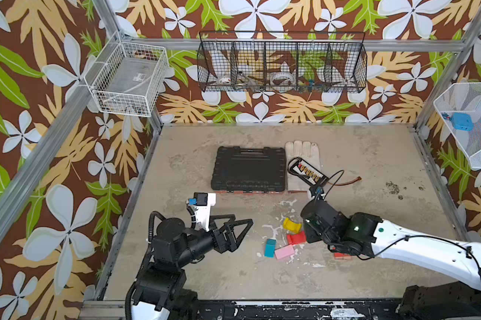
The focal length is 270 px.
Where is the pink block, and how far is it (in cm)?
(286, 251), 86.7 cm
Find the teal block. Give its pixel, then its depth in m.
(269, 251), 0.869 m
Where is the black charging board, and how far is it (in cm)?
(318, 180), 101.3 cm
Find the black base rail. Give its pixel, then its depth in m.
(375, 316), 0.757 m
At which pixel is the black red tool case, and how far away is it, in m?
(235, 170), 1.012 m
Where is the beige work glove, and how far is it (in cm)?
(309, 151), 111.4 cm
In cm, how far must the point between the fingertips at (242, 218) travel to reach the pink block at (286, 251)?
23.8
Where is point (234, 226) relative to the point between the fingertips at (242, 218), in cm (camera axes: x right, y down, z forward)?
-0.9, -0.3, -8.2
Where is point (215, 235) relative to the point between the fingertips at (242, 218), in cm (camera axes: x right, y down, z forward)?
-5.2, 1.5, -9.3
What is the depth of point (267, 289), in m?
0.811
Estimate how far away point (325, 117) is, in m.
1.245
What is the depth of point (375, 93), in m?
1.136
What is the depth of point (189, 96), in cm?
115.0
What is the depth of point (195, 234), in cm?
64.1
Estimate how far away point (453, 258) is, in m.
0.455
